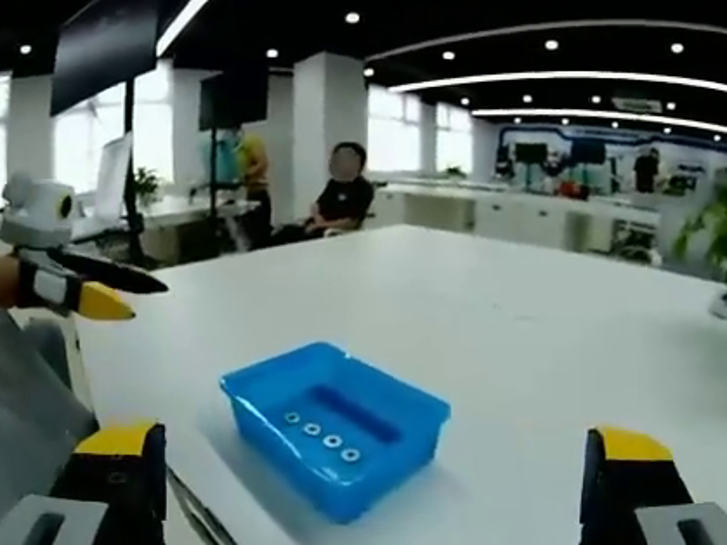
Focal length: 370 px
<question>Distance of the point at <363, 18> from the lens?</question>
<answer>321.3cm</answer>
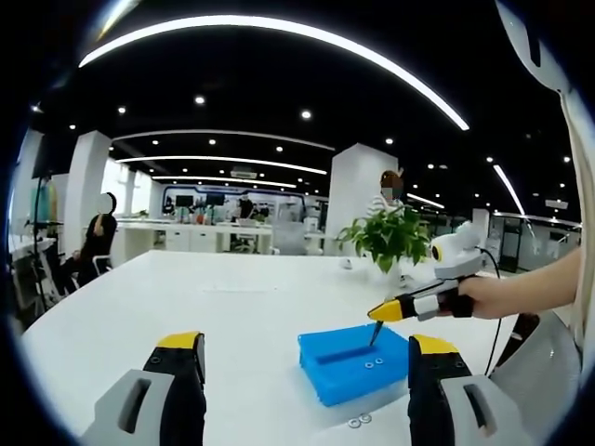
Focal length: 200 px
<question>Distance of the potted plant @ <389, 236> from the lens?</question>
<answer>66.6cm</answer>
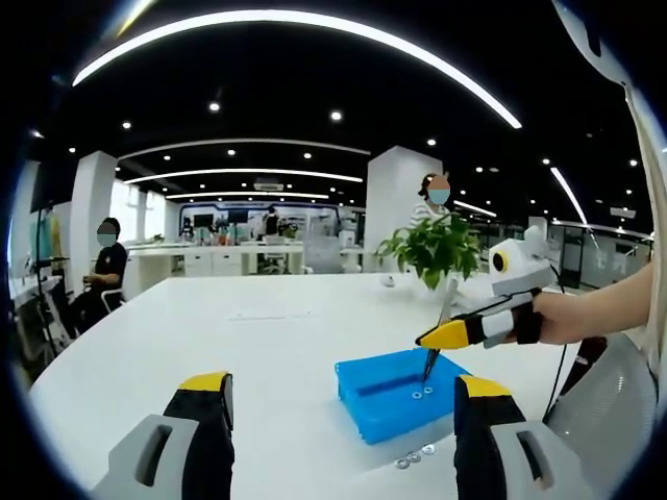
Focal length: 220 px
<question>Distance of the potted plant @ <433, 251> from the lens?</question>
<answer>66.0cm</answer>
